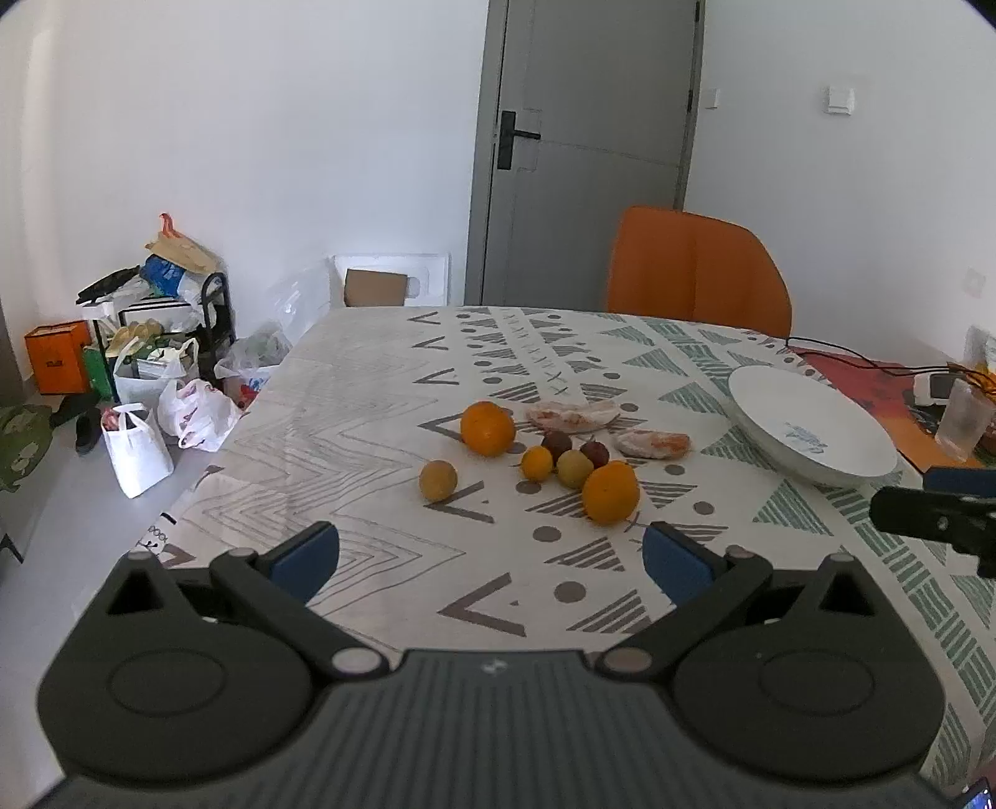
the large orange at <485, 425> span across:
0.042 meters.
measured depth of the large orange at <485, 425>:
0.334 meters.
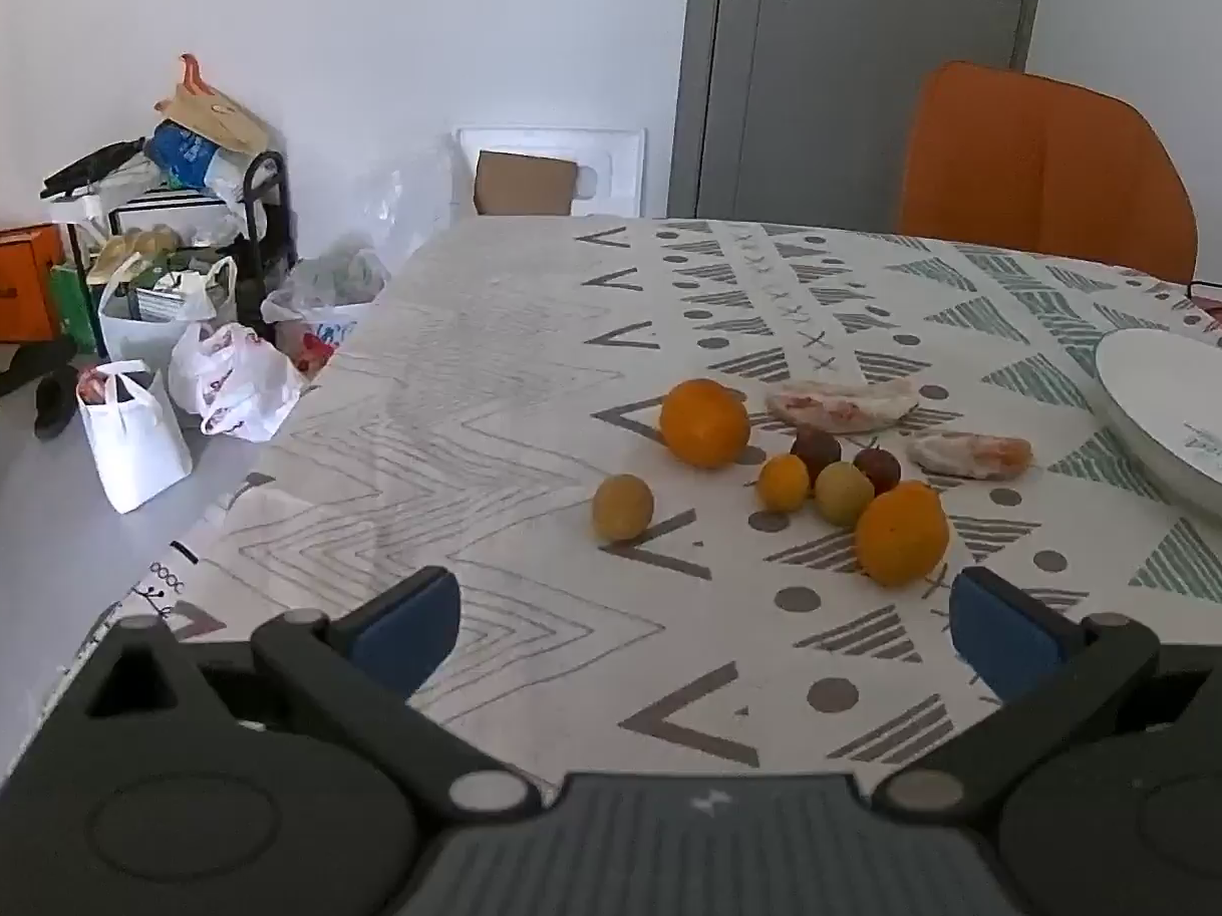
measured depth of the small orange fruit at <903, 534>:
0.283 meters.
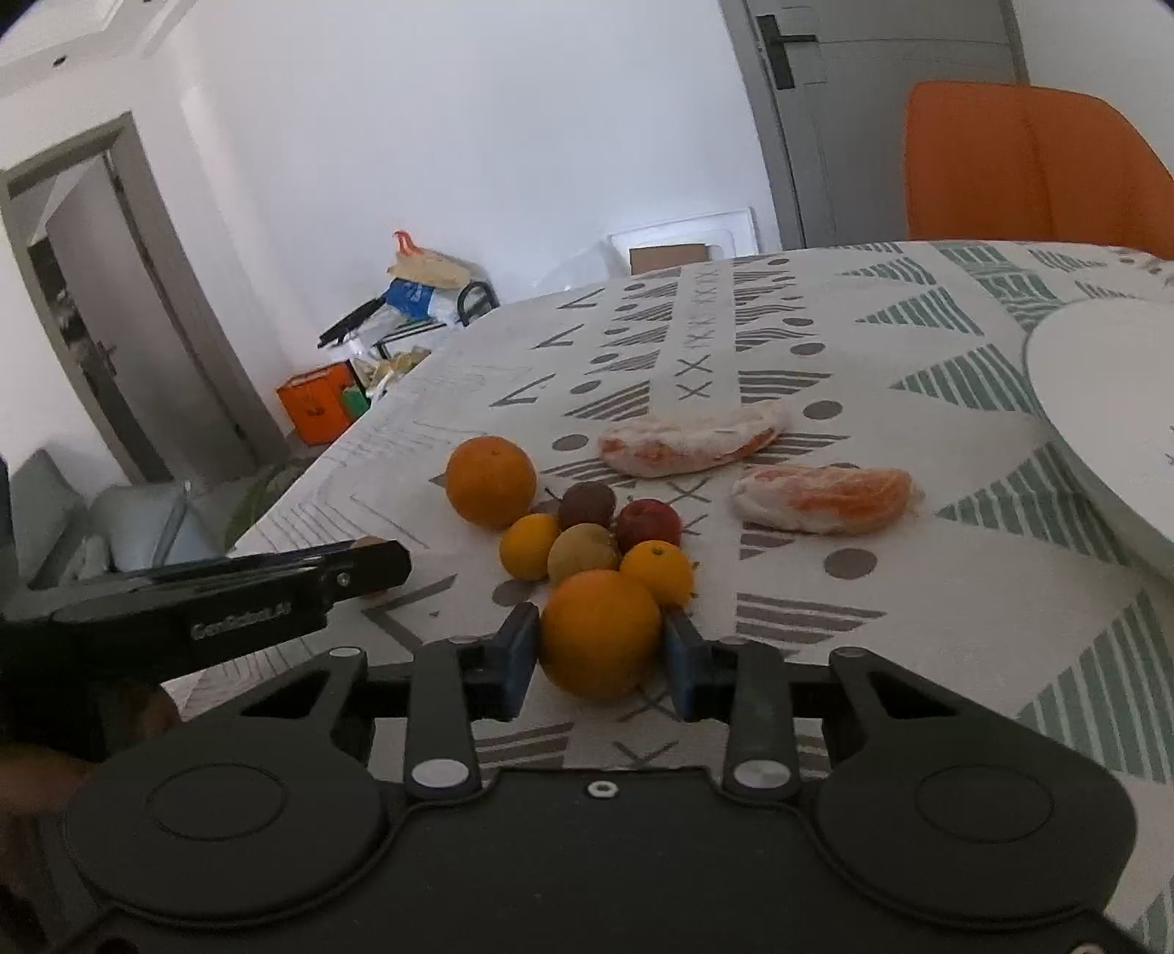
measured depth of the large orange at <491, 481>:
0.225 meters.
